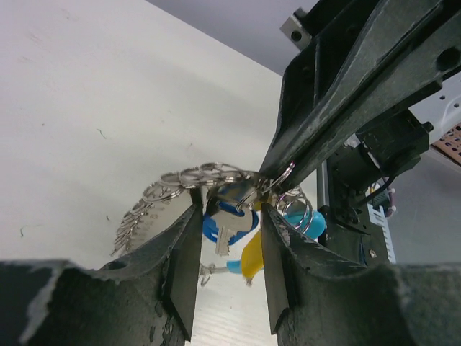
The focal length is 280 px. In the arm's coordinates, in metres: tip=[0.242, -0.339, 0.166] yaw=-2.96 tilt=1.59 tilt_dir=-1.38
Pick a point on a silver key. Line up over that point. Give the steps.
Silver key: pixel (229, 223)
Going straight down, the gripper lands at: (230, 208)
Gap right in the image ≈ 0.001 m
Gap up in the image ≈ -0.006 m
Image right, in the arm's axes = (cos(yaw), sin(yaw)) = (cos(-2.96), sin(-2.96)) = (-0.984, -0.181)
Image up, in the arm's axes = (-sin(yaw), cos(yaw)) = (0.181, -0.984)
Move = gap right × image right + gap up × image up = 0.001 × (-0.984, -0.181) + (-0.006) × (0.181, -0.984) = (-0.002, 0.006) m
Target = tip + move = (0.242, -0.339) + (-0.002, 0.006) = (0.240, -0.333) m
Distance to move = √((-0.002)² + 0.006²) = 0.006 m
Lined up before the move (within 0.02 m)? 0.006 < 0.02, so yes
